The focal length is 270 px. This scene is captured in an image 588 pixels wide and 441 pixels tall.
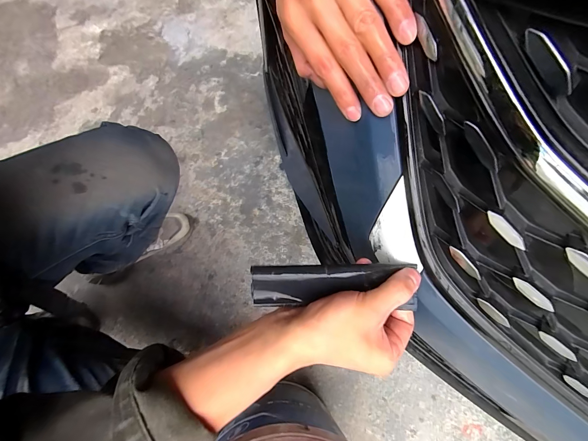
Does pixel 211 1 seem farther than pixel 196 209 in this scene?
Yes

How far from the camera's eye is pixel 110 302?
65.8cm

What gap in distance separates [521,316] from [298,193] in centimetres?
34.5

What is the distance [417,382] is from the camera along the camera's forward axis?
66.1 cm

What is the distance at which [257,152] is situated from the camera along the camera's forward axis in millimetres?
811

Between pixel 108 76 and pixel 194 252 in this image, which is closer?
pixel 194 252

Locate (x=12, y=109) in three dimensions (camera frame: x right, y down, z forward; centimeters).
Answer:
(-78.8, -31.1, 76.9)

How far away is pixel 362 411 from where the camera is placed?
2.093 ft

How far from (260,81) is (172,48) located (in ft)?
0.997

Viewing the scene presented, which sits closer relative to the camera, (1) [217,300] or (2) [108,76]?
(1) [217,300]

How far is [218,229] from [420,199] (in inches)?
23.73

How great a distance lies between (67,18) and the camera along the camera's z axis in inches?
33.86

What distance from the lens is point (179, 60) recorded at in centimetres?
87.7

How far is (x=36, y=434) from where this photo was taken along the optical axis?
19.5 centimetres

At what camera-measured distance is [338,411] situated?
63.3cm

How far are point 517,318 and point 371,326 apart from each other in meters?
0.108

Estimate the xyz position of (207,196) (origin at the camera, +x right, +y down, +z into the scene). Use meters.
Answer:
(-0.239, -0.067, 0.761)

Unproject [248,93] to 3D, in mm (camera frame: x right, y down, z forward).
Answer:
(-144, -402, 870)

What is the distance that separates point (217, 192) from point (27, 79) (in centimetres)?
64.8

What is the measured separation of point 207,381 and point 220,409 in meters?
0.023

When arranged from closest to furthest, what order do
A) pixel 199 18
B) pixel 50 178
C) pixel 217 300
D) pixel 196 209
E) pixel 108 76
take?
pixel 50 178
pixel 217 300
pixel 196 209
pixel 108 76
pixel 199 18

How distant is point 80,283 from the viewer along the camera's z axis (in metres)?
0.648

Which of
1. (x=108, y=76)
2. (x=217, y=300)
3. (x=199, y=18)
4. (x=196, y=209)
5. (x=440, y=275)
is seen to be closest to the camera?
(x=440, y=275)
